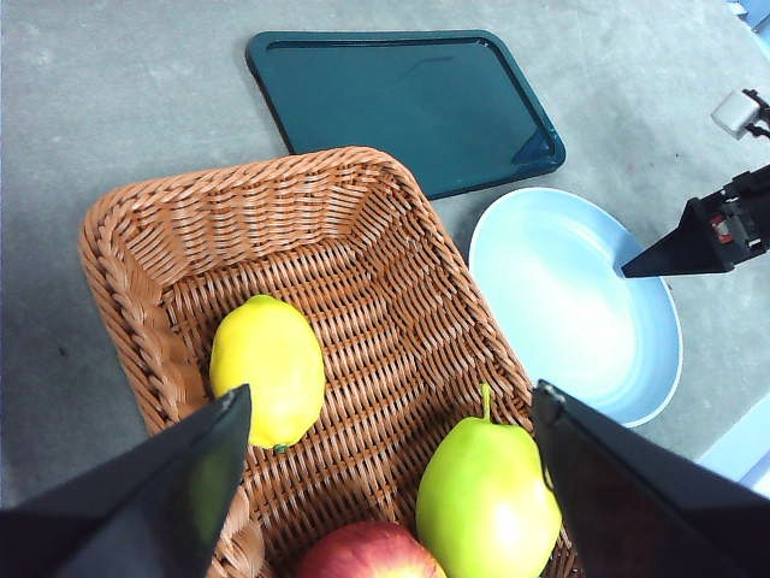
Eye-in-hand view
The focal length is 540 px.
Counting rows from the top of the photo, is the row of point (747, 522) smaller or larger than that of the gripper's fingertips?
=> Larger
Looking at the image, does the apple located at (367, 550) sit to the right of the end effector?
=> No
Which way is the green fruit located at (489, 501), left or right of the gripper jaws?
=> Right
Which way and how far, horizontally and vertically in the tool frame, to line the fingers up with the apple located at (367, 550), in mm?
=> 12 millimeters left / 125 millimeters down
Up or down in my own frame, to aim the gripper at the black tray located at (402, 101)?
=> Up
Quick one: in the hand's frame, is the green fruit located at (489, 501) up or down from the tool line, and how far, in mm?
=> 116 millimeters down
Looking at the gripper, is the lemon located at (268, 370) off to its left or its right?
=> Left
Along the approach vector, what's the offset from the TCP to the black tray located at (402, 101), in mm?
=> Roughly 379 millimeters
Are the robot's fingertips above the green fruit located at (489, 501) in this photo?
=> Yes
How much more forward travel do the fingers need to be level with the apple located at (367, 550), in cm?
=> Roughly 7.5 centimeters
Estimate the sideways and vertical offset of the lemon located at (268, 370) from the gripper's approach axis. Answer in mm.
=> 60 millimeters left / 56 millimeters down
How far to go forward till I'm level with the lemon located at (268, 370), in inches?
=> Roughly 4.6 inches
